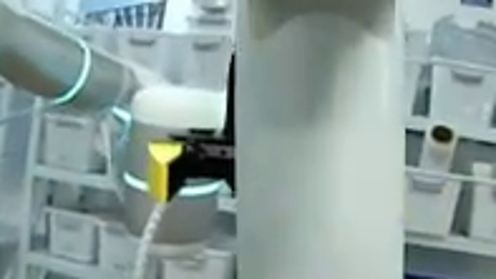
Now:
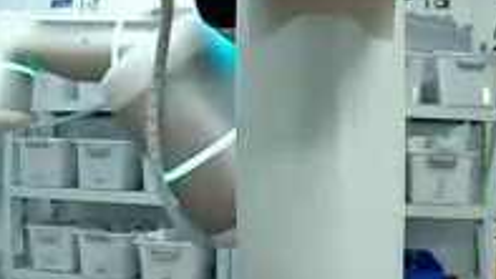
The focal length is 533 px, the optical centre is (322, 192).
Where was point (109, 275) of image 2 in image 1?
[127, 273]
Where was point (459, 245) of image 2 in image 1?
out of view
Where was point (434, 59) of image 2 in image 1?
out of view
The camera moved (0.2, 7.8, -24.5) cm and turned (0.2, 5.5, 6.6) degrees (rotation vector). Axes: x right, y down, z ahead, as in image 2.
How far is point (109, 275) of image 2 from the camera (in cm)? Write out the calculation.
Same point in image 1: (127, 273)
Lens distortion: too large to triangulate
Estimated depth ≈ 228.3 cm
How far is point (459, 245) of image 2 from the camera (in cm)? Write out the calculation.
Same point in image 1: out of view, so can't triangulate
Estimated depth ≈ 271.6 cm
